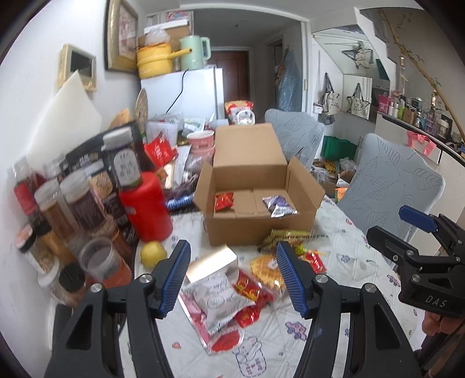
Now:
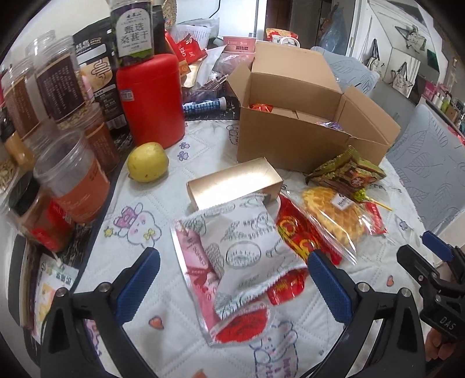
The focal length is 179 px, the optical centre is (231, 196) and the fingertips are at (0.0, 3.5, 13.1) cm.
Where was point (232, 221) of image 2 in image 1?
[208, 286]
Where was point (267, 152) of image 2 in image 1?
[228, 238]
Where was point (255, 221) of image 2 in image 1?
[219, 285]
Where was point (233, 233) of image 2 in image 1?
[209, 292]
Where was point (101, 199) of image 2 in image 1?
[128, 280]
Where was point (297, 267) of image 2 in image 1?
[249, 305]
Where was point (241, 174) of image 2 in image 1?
[211, 259]
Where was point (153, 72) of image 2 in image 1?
[145, 195]
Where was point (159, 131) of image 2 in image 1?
[155, 231]
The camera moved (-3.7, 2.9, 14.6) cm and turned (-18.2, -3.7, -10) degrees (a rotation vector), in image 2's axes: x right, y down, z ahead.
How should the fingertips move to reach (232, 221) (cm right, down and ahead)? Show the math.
Match in image 1: (208, 286)
Lens distortion: too large to triangulate
Estimated depth: about 14.2 cm
Right of the camera = (x - centre x) * depth / focal length = (232 - 231) * 14.2 / 179 = 0.1 cm
Down from the camera = (y - centre y) * depth / focal length = (221 - 196) * 14.2 / 179 = 2.0 cm
From the fingertips = (right, down, depth) - fingertips = (0.1, 2.0, 14.2) - (0.0, 3.5, 13.1) = (0.1, -1.5, 1.1) cm
Is that point where the fingertips would close? no
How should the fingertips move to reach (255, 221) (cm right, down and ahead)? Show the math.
Match in image 1: (219, 285)
Lens distortion: too large to triangulate
Estimated depth: about 14.6 cm
Right of the camera = (x - centre x) * depth / focal length = (255 - 231) * 14.6 / 179 = 2.0 cm
Down from the camera = (y - centre y) * depth / focal length = (221 - 196) * 14.6 / 179 = 2.0 cm
From the fingertips = (right, down, depth) - fingertips = (2.0, 2.0, 14.6) - (0.0, 3.5, 13.1) = (2.0, -1.5, 1.5) cm
Is that point where the fingertips would close? no
